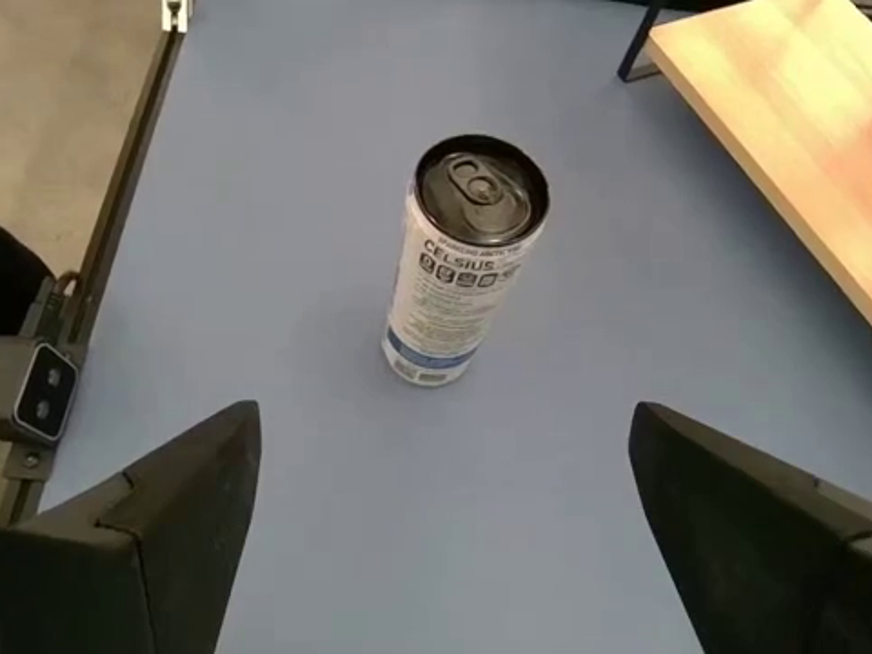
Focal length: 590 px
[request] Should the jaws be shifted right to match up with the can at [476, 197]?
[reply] yes
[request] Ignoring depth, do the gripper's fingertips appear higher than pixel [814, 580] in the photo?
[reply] yes
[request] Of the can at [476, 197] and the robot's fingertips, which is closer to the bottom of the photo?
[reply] the robot's fingertips
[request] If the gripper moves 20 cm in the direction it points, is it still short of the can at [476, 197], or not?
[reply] no
